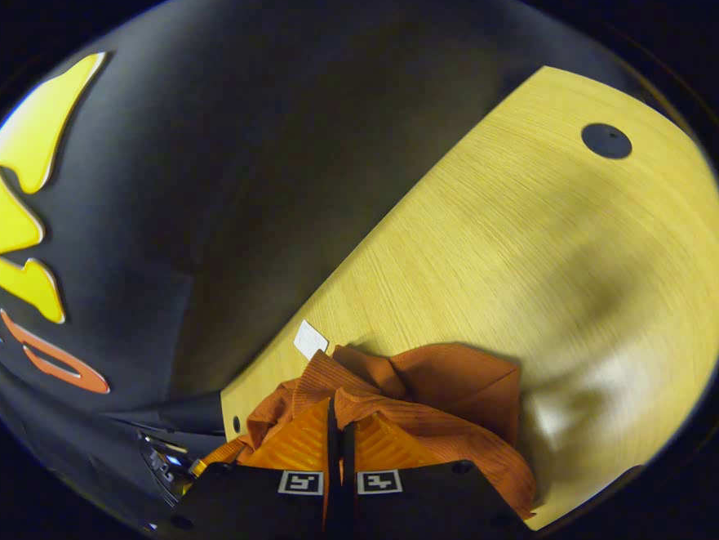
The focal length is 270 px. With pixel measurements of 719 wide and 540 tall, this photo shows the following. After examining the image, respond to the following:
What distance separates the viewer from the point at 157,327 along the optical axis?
10.44 inches

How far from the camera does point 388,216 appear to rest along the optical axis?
32.2 cm

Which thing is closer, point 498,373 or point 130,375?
point 498,373

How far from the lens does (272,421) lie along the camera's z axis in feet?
1.063

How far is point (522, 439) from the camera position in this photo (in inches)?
5.16

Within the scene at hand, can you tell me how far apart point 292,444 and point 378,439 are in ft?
0.118

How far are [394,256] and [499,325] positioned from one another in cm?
15.0

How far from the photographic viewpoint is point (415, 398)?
207 mm

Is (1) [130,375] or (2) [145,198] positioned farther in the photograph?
(1) [130,375]

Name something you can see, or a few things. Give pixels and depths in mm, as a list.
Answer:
- garment (446, 399): 185 mm

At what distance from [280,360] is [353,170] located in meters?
0.369

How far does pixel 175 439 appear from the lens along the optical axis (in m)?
0.557

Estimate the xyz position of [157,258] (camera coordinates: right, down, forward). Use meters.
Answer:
(-0.188, -0.015, 0.193)

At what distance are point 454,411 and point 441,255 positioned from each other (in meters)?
0.163

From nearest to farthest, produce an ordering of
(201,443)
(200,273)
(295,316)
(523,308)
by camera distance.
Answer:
(523,308), (200,273), (295,316), (201,443)

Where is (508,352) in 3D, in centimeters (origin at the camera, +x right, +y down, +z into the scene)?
(11.7, 7.0, 17.1)

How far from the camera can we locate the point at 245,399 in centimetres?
49.7

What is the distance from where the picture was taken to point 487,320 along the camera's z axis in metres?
0.194
